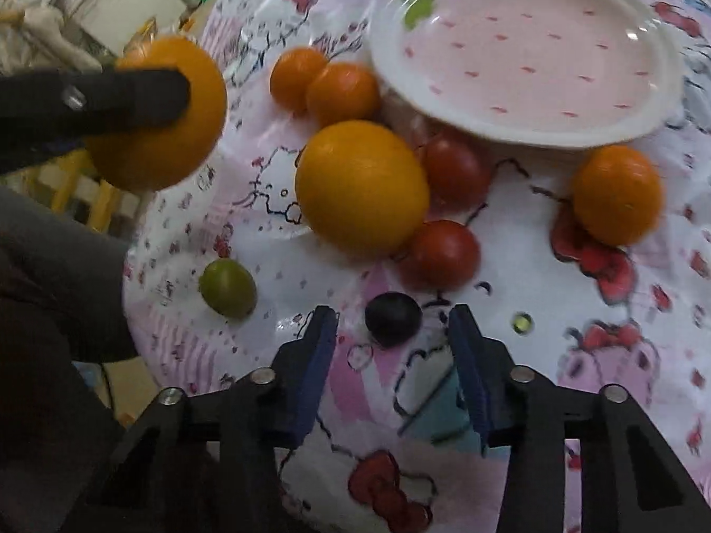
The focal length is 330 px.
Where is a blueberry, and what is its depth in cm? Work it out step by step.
Pixel: (392, 319)
Opposite edges: (367, 330), (420, 307)
Size in pixels = sqrt((420 - 367)^2 + (330 - 307)^2) = 58 px
Actual size: about 2.4 cm
Distance = focal length * actual size / size in pixels = 330 * 2.4 / 58 = 13.7 cm
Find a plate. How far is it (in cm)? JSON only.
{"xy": [521, 49], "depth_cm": 17.7}
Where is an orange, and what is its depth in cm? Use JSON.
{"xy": [360, 189], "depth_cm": 12.4}
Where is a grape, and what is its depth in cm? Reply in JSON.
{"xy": [229, 287], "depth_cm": 14.9}
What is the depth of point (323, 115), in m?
0.173
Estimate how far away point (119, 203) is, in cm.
101.3
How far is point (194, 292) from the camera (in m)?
0.173
